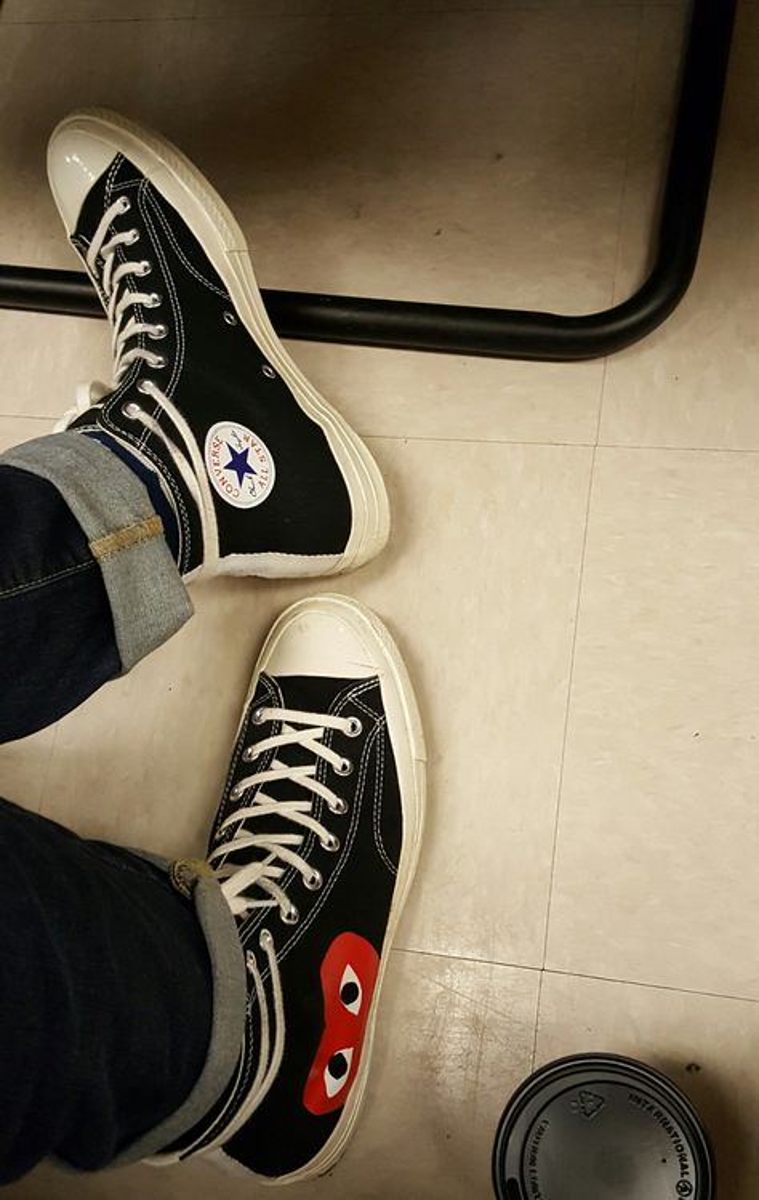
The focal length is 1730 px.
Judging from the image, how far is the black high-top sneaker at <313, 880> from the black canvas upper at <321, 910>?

About 1.5 cm.

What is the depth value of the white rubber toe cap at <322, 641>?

About 88.6 cm.

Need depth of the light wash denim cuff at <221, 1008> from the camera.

About 74.6 cm.

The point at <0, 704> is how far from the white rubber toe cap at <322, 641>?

About 20.0 cm.

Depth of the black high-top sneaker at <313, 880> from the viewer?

About 84.9 cm.

